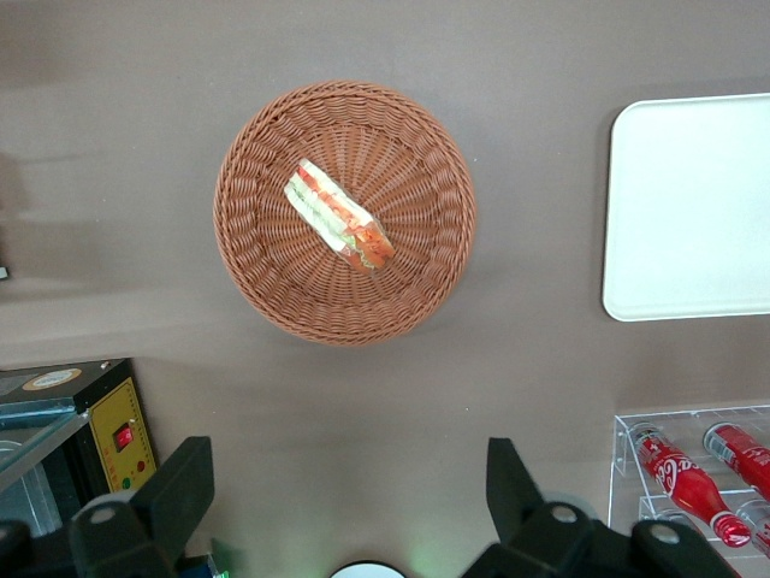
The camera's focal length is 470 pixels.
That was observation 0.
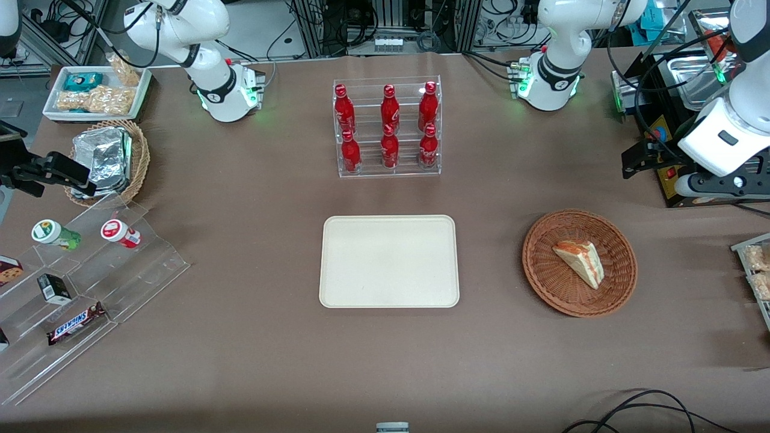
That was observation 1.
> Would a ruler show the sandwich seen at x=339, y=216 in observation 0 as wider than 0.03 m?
yes
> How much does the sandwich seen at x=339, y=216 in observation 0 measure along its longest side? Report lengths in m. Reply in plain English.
It's about 0.145 m long.
